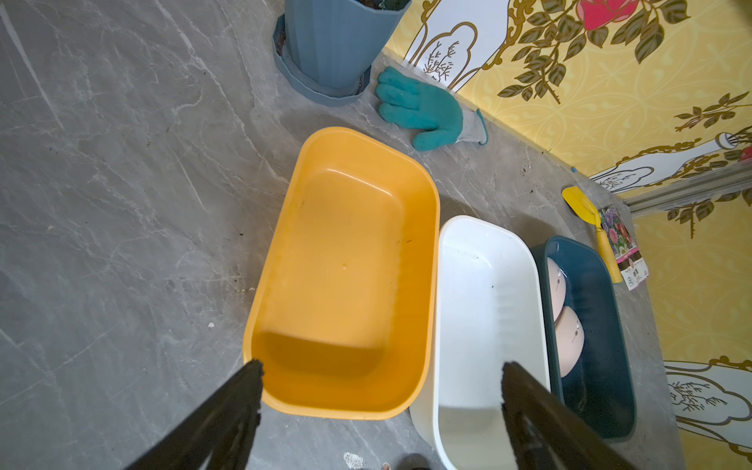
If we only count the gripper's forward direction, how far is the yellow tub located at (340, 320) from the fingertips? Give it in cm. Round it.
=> 15 cm
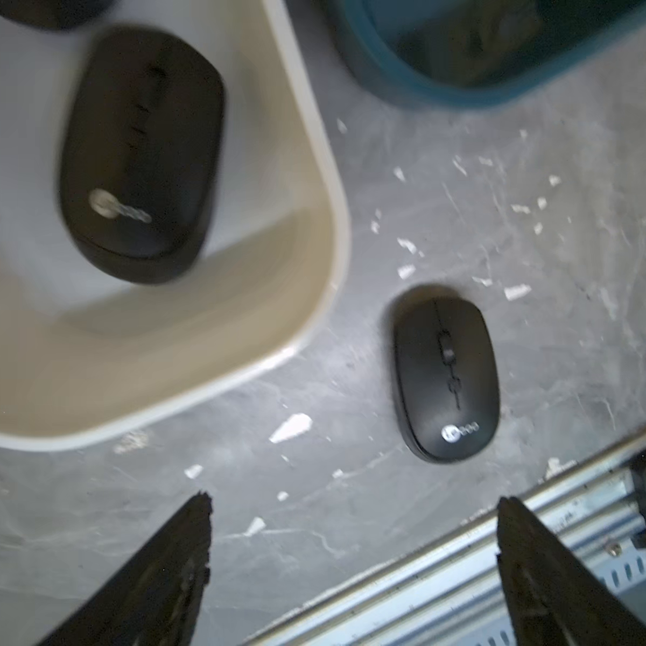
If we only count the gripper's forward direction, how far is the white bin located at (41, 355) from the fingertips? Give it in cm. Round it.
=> 9 cm
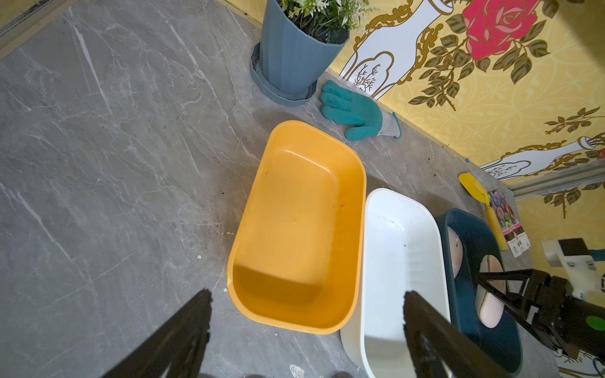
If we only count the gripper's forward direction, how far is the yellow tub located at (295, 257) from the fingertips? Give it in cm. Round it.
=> 17 cm
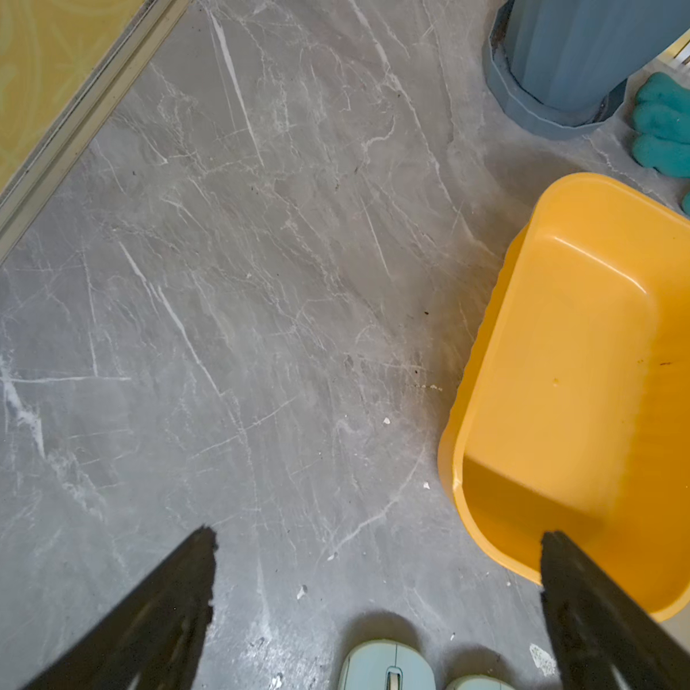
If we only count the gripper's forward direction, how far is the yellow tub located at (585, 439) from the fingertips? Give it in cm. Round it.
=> 16 cm
